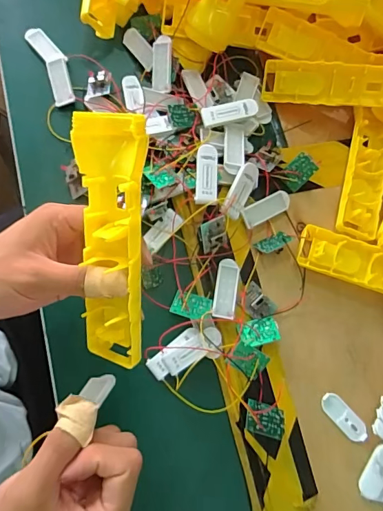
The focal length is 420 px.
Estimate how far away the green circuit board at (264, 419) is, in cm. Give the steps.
Edges: (248, 399), (280, 440)
Actual size ≈ 4.6 cm
Size in pixels = sqrt((280 - 248)^2 + (440 - 399)^2) = 52 px
Distance from the camera = focal length * actual size / size in pixels = 420 * 4.6 / 52 = 37.2 cm
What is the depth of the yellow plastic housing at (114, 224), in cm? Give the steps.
Edges: (109, 112), (102, 358)
Actual size ≈ 15.7 cm
Size in pixels = sqrt((109 - 102)^2 + (358 - 112)^2) = 246 px
Distance from the camera = focal length * actual size / size in pixels = 420 * 15.7 / 246 = 26.8 cm
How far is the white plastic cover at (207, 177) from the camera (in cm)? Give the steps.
Edges: (208, 144), (205, 204)
Actual size ≈ 5.9 cm
Size in pixels = sqrt((208 - 205)^2 + (204 - 144)^2) = 60 px
Distance from the camera = focal length * actual size / size in pixels = 420 * 5.9 / 60 = 41.3 cm
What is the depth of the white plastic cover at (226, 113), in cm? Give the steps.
Edges: (201, 119), (258, 107)
Actual size ≈ 6.0 cm
Size in pixels = sqrt((258 - 201)^2 + (119 - 107)^2) = 58 px
Distance from the camera = focal length * actual size / size in pixels = 420 * 6.0 / 58 = 43.4 cm
